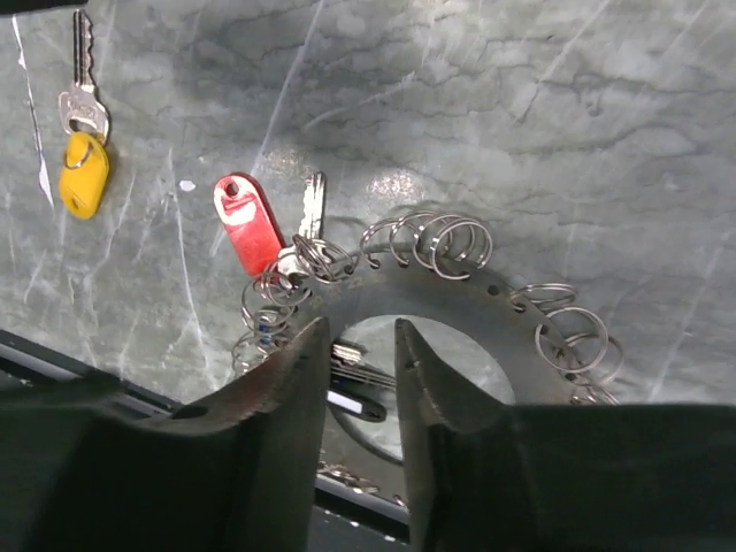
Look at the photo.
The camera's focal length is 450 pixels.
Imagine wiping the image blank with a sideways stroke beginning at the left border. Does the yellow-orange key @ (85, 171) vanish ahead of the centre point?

yes

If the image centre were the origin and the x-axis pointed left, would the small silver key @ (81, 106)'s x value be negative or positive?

positive

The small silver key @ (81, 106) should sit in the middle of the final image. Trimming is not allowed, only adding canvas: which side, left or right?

left

